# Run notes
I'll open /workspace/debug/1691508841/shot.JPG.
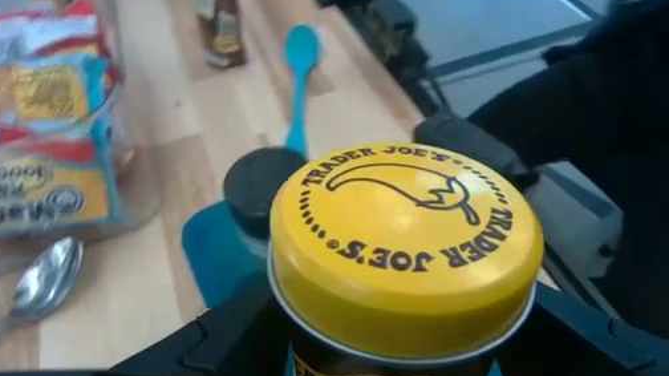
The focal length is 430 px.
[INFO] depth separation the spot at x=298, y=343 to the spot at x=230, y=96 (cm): 34.5
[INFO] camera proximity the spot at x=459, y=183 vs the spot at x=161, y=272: spot at x=459, y=183
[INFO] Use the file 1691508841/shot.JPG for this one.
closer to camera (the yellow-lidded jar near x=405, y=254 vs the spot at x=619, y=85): yellow-lidded jar near x=405, y=254
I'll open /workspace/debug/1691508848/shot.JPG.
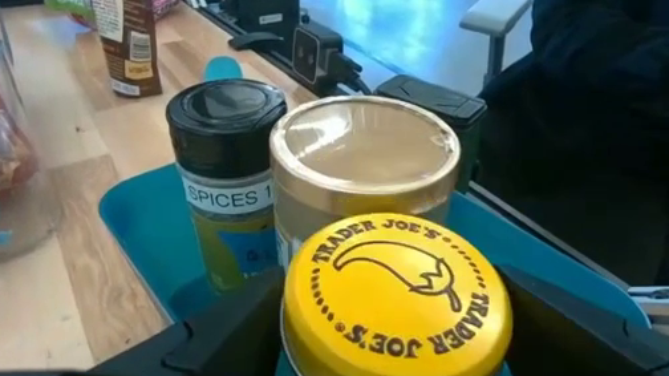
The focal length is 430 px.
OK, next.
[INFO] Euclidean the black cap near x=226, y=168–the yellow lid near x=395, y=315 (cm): 9.7
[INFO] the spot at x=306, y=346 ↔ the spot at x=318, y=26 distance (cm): 37.5
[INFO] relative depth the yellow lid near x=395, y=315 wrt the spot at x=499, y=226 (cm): -11.0
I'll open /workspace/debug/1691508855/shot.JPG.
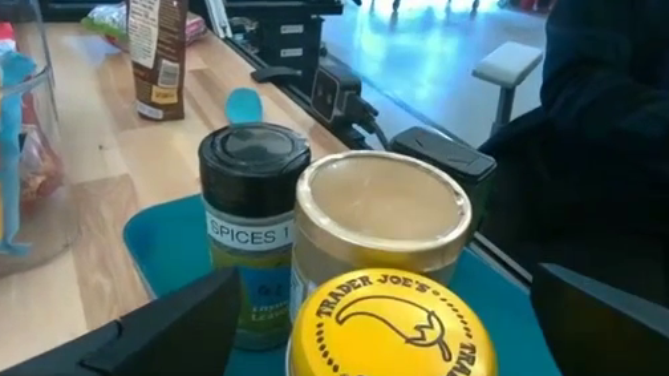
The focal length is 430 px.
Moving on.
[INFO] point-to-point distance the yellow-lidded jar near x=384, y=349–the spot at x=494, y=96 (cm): 325.9
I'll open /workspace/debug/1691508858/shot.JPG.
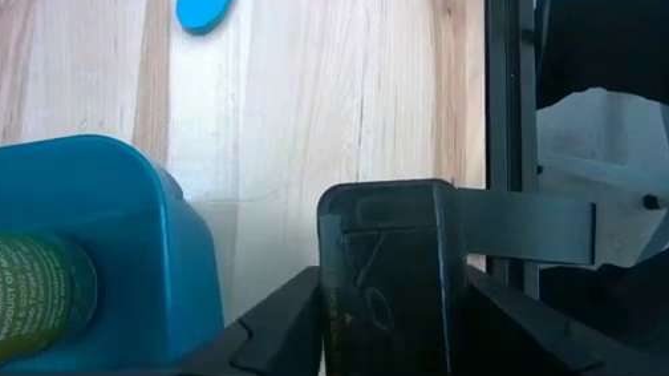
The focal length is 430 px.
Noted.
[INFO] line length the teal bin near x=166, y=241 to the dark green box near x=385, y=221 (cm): 5.3
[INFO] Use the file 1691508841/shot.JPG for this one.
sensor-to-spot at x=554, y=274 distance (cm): 27.5
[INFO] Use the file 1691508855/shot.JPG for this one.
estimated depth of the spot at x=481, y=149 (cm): 89.8
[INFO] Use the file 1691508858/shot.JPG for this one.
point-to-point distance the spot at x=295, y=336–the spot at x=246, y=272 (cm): 10.1
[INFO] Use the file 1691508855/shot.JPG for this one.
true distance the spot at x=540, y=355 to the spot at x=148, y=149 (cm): 33.3
